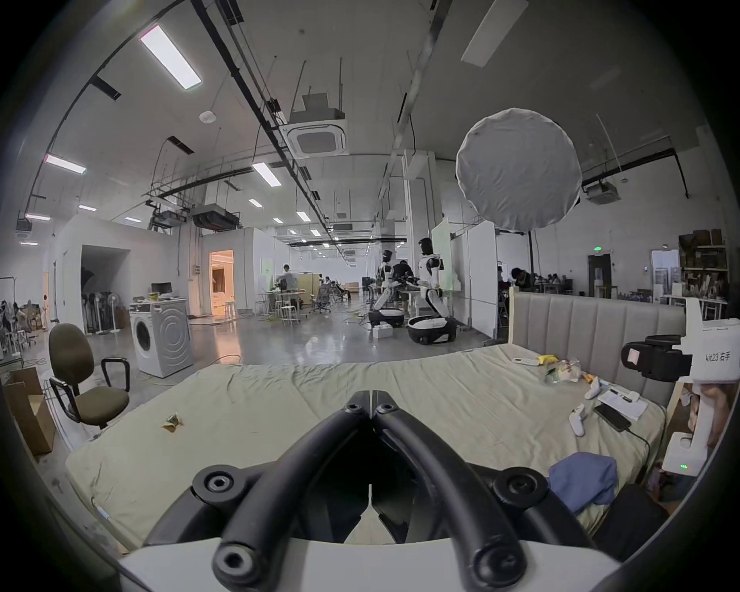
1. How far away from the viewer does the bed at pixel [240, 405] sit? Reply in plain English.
Looks like 0.69 m.
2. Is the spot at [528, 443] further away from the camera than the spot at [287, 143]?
no
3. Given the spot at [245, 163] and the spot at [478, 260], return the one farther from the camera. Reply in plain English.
The spot at [245, 163] is the farther one.
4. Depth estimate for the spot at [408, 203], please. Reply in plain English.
Roughly 6.29 m from the viewpoint.
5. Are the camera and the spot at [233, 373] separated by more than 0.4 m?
yes
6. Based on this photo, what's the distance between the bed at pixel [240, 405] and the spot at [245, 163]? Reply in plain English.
Around 7.21 m.
